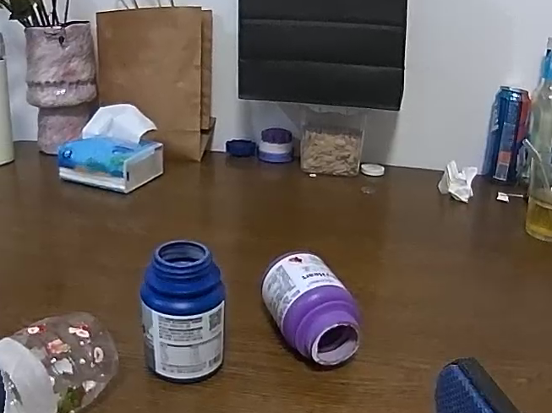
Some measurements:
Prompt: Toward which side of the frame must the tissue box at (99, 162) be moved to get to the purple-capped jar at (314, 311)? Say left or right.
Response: right

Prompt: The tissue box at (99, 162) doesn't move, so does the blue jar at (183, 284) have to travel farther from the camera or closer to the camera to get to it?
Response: farther

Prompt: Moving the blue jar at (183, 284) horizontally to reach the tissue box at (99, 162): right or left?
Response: left

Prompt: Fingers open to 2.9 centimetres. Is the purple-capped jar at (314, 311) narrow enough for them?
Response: no

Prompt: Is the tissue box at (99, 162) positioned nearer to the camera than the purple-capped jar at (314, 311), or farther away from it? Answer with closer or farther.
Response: farther

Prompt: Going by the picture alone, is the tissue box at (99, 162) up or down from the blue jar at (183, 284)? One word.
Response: up

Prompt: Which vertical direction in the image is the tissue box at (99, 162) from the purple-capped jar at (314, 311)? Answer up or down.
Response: up

